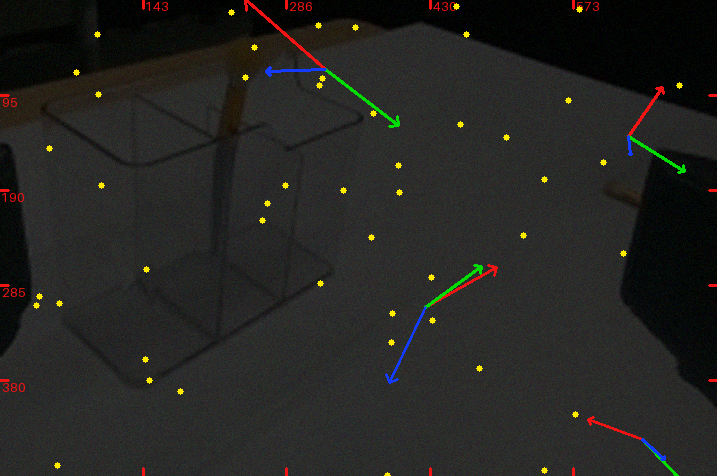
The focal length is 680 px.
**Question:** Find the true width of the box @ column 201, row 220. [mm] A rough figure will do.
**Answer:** 134 millimeters

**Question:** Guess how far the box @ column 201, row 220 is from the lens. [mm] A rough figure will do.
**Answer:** 250 millimeters

